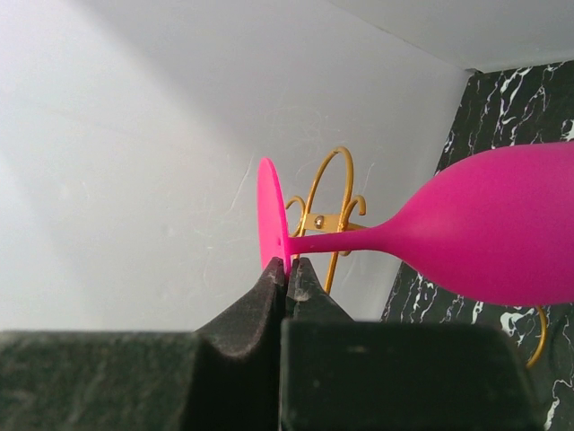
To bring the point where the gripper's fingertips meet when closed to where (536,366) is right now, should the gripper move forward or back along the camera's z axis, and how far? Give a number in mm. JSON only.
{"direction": "forward", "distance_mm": 275}

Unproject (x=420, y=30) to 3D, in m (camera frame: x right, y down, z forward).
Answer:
(0.212, -0.293, 0.606)

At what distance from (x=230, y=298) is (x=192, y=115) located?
1.031 ft

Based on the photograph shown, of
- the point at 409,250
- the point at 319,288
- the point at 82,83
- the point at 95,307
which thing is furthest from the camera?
the point at 95,307

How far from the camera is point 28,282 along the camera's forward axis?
24.07 inches

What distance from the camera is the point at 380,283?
745mm

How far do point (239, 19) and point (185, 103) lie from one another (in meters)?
0.151

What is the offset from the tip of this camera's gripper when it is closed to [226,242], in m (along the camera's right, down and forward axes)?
(-0.103, 0.027, 0.516)

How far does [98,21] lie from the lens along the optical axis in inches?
21.79

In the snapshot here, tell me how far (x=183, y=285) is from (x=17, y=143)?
316 millimetres

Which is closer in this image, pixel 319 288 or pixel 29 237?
pixel 319 288

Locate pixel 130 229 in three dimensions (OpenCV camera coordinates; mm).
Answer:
(-246, 22, 626)

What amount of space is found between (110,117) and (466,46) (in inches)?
21.81

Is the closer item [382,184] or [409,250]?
[409,250]

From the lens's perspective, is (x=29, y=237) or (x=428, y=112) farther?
(x=428, y=112)

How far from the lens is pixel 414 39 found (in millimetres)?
642

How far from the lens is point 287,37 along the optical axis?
2.016ft

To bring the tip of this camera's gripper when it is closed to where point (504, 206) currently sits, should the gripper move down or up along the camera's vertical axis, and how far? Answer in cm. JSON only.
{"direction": "up", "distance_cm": 2.2}

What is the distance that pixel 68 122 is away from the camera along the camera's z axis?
1.879 feet

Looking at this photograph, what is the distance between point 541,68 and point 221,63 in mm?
465

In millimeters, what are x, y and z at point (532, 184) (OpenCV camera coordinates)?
(95, -12, 145)

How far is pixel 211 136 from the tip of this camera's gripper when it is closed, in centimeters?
50.8

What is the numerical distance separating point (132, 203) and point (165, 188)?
55mm

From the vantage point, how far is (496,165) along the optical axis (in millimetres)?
155

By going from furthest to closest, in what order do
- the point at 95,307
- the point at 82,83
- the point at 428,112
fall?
the point at 428,112 → the point at 95,307 → the point at 82,83

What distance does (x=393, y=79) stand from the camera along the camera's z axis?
26.28 inches

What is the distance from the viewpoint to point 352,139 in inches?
26.56
